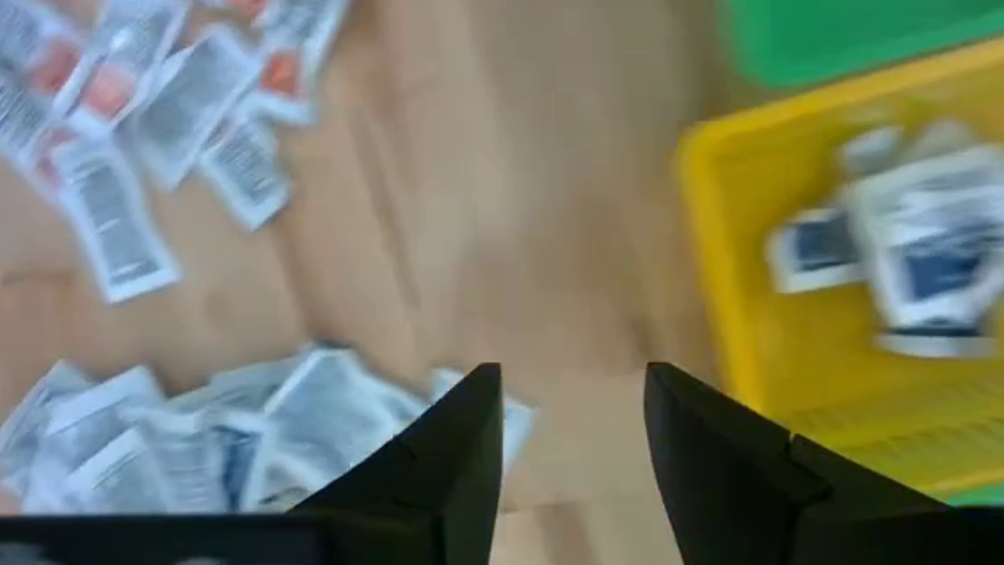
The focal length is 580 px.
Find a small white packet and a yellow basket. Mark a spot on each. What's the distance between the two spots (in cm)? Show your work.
Small white packet: at (134, 263), depth ≈ 23.0 cm
Yellow basket: at (958, 425), depth ≈ 19.0 cm
Offset in the image plane ≈ 30.5 cm
Depth offset = 23.0 - 19.0 = 4.0 cm
Straight-line distance = √(offset in the image plane² + depth offset²) = √(30.5² + 4.0²) = 30.8 cm
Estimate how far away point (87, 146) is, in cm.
22.7
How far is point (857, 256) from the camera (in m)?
0.193
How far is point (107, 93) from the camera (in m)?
0.221
